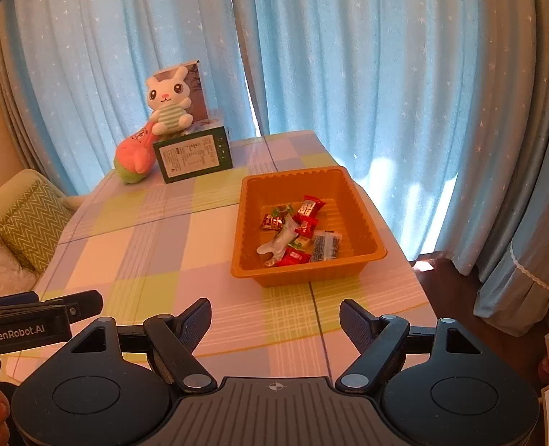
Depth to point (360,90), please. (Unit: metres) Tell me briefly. The camera is separated from point (360,90) by 0.830 metres.
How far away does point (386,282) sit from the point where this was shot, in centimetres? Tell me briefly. Point (386,282) lies at roughly 38.9 centimetres from the camera.
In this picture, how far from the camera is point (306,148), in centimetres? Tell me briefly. Point (306,148) sits 80.3 centimetres from the camera.
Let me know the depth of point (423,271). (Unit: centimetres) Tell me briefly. The estimated depth of point (423,271) from the camera is 128.3 centimetres.
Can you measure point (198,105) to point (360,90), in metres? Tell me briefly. The distance from point (198,105) to point (360,90) is 0.542 metres.
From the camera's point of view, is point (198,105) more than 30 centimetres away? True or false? true
